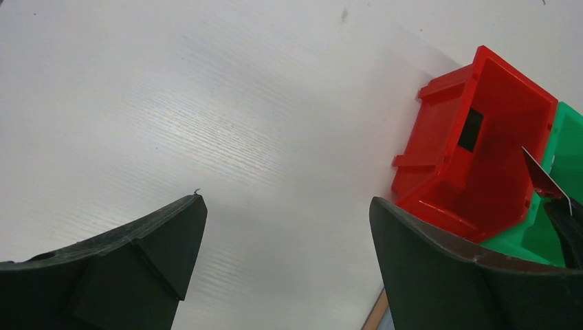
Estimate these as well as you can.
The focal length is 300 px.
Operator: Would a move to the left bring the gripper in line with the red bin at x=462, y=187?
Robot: No.
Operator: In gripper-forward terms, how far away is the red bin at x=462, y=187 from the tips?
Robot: 13.8 cm.
